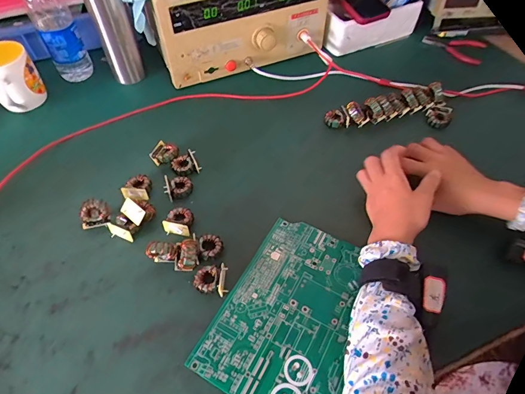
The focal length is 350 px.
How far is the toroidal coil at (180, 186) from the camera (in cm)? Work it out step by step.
Endpoints: (163, 187), (193, 187)
Physical size ~ 4.3 cm
Size in pixels = 193 - 163 = 30 px
Depth = focal length * physical size / size in pixels = 350 * 4.3 / 30 = 50.2 cm
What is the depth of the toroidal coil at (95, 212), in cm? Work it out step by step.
Endpoints: (79, 213), (111, 213)
Physical size ~ 4.3 cm
Size in pixels = 111 - 79 = 32 px
Depth = focal length * physical size / size in pixels = 350 * 4.3 / 32 = 47.0 cm
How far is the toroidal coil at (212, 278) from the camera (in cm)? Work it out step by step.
Endpoints: (193, 280), (225, 280)
Physical size ~ 4.0 cm
Size in pixels = 225 - 193 = 32 px
Depth = focal length * physical size / size in pixels = 350 * 4.0 / 32 = 43.8 cm
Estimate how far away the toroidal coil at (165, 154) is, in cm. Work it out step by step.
Endpoints: (152, 161), (174, 144)
Physical size ~ 4.3 cm
Size in pixels = sqrt((174 - 152)**2 + (161 - 144)**2) = 28 px
Depth = focal length * physical size / size in pixels = 350 * 4.3 / 28 = 53.8 cm
